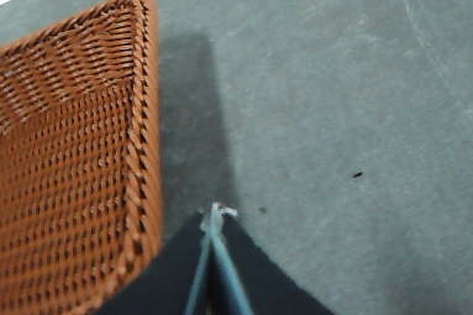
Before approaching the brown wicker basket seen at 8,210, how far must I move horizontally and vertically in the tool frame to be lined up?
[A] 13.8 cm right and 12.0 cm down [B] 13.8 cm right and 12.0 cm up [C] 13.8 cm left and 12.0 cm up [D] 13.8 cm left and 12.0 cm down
[D]
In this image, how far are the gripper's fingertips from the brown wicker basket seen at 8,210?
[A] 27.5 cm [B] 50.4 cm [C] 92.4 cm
[A]
